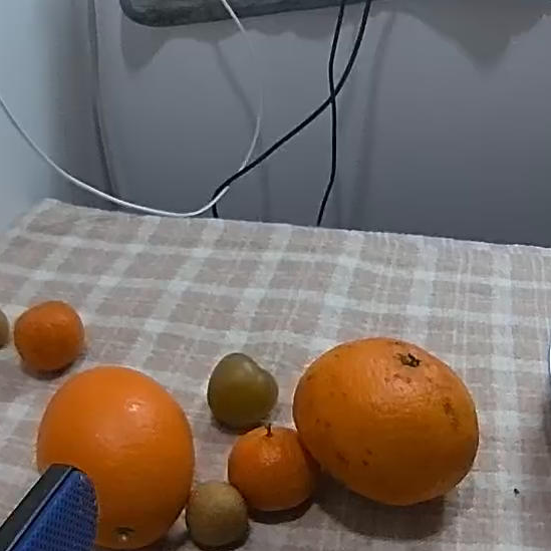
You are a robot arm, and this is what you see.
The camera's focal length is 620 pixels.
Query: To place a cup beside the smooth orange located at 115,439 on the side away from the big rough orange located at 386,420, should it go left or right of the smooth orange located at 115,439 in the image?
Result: Left.
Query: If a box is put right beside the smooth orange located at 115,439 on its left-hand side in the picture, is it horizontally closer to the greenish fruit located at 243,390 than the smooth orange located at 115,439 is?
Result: No.
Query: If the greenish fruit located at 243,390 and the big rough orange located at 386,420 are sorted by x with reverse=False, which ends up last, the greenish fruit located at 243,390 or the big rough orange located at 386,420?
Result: The big rough orange.
